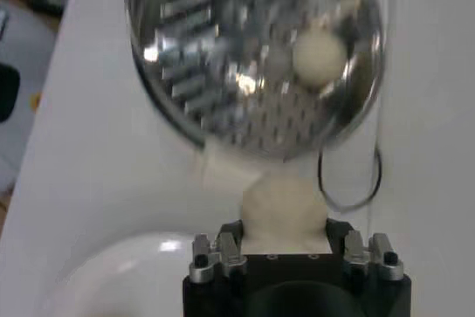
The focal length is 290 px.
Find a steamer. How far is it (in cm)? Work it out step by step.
Pixel: (253, 75)
Opposite edges: (142, 78), (382, 78)
Size in the image = 382 - 142 = 240 px
Real size ≈ 27.6 cm
Depth = focal length · real size / size in the image = 290 · 27.6 / 240 = 33.4 cm
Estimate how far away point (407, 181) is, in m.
0.53
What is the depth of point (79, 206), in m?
0.42
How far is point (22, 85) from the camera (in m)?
0.81
